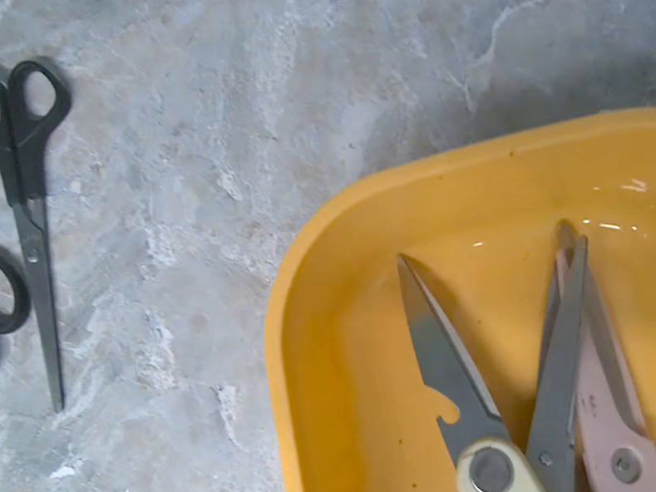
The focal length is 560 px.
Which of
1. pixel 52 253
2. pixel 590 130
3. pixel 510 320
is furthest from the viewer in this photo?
pixel 52 253

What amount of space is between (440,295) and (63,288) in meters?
0.172

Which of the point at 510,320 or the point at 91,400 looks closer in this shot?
the point at 510,320

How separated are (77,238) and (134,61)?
0.082 m

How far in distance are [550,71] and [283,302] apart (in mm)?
153

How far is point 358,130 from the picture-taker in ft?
0.834

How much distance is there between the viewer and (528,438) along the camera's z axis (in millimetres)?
193

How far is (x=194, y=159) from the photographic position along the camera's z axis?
0.266 m

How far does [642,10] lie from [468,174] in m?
0.127

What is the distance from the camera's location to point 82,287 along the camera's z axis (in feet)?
0.867

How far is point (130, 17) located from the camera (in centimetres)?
28.6

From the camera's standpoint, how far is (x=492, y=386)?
212mm

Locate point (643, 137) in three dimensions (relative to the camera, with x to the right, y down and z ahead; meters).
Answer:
(0.095, -0.030, 0.168)

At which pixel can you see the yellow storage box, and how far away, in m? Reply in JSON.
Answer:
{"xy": [288, 393], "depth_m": 0.170}

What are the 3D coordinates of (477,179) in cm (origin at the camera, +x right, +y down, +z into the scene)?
(5.0, -1.9, 18.5)

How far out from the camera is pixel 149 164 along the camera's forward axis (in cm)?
27.0

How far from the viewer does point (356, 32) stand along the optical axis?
26.3 cm

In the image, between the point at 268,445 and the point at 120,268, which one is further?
the point at 120,268
